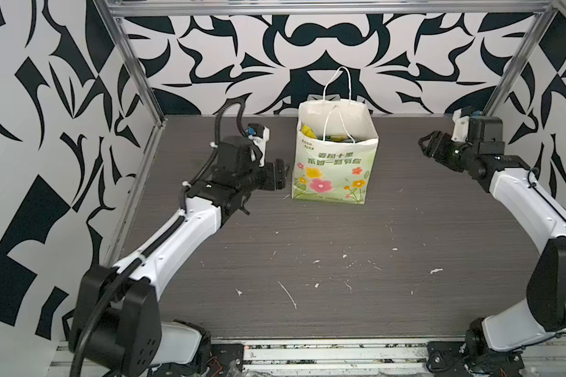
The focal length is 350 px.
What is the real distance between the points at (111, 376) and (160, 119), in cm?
95.6
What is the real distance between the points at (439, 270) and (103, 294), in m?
0.749
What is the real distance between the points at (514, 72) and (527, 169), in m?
0.627
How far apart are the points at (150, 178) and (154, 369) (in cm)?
54.1
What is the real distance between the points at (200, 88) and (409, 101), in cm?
73.1
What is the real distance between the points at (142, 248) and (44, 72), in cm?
52.5
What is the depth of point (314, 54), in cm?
109.3
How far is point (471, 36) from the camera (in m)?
1.049
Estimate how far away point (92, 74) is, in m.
0.918
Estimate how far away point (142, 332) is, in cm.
43.7
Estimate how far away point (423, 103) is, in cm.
126.0
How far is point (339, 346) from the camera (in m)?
0.787
